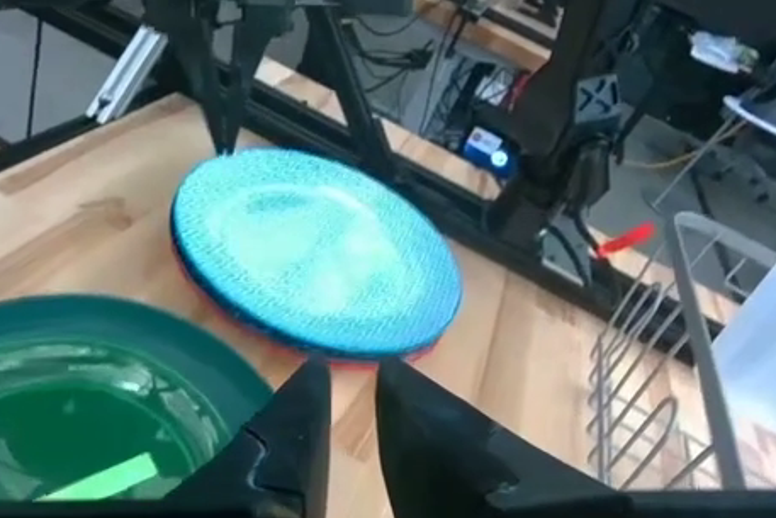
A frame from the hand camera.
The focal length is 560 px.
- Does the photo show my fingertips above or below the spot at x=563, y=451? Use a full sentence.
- The fingertips appear above the spot at x=563, y=451 in the photo.
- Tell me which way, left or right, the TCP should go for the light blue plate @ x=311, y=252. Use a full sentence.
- To center on the light blue plate @ x=311, y=252, the arm must translate left.
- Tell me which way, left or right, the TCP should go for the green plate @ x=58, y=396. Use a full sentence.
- To center on the green plate @ x=58, y=396, the arm must translate left.
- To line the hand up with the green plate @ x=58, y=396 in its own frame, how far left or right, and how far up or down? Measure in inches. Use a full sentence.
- Aligning the claw with the green plate @ x=58, y=396 in the gripper's own frame takes 5.3 in left and 3.3 in down.
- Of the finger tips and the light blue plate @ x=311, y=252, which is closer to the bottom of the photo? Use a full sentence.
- The finger tips are closer to the bottom edge than the light blue plate @ x=311, y=252.
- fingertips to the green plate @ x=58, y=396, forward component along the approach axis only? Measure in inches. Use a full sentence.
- Along where the gripper points, the separation between its tips and the green plate @ x=58, y=396 is 5.3 in.
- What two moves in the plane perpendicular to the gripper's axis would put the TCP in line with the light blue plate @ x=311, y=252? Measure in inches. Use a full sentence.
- The sideways and vertical offset from the gripper's axis to the light blue plate @ x=311, y=252 is 0.5 in left and 2.3 in down.
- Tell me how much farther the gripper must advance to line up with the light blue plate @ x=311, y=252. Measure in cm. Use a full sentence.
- The light blue plate @ x=311, y=252 lies ahead of the gripper tips, along the gripper axis, by 28.7 cm.
